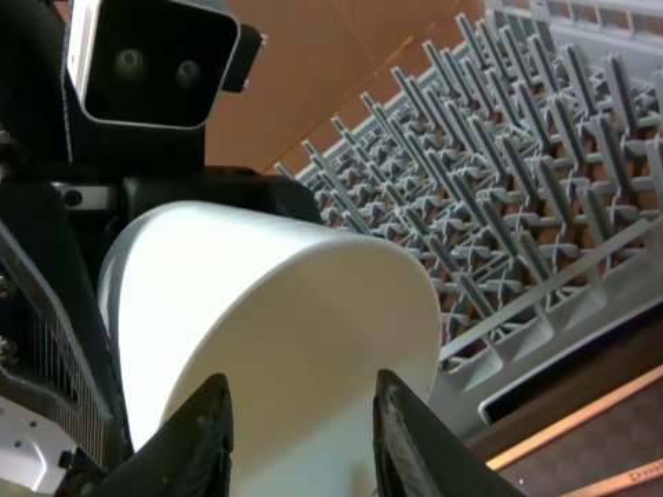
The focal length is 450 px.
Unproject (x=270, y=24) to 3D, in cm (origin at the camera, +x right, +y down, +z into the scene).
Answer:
(-10.6, -38.4, 75.5)

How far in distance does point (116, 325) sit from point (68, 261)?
0.92 inches

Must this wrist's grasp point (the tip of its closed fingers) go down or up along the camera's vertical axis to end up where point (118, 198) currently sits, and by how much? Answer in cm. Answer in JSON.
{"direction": "up", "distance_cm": 5.2}

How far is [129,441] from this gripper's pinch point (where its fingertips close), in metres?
0.033

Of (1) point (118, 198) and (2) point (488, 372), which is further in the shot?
(2) point (488, 372)

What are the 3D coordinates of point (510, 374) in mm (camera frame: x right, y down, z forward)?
(126, 90, 329)

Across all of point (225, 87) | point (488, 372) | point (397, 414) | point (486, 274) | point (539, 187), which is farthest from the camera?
point (539, 187)

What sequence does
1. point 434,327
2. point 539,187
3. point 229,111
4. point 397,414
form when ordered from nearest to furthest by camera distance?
point 397,414
point 434,327
point 539,187
point 229,111

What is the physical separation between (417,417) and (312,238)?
0.039 meters

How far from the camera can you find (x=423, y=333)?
117mm

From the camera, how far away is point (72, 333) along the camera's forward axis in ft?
0.305

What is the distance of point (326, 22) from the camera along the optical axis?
0.784 meters

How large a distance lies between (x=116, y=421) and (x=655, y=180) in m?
0.388

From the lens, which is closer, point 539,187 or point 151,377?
point 151,377

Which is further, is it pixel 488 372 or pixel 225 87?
pixel 488 372

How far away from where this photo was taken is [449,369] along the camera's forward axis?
1.056ft

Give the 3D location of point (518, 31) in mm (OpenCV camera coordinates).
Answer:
(231, -271, 574)

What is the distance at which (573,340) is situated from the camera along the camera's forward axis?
0.323 m

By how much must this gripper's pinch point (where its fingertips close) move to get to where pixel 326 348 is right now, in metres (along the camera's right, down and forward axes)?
(0.007, -0.007, 0.028)

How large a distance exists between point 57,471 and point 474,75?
60.5 centimetres

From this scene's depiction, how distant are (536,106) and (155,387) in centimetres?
48.8

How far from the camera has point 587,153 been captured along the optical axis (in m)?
0.447

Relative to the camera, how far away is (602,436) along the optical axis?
1.026 feet

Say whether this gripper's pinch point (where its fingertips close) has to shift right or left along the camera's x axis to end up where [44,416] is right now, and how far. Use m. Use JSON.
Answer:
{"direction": "left", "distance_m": 0.065}

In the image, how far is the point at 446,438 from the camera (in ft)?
0.219

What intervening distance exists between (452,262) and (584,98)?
0.213 meters

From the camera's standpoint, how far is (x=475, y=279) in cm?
43.4
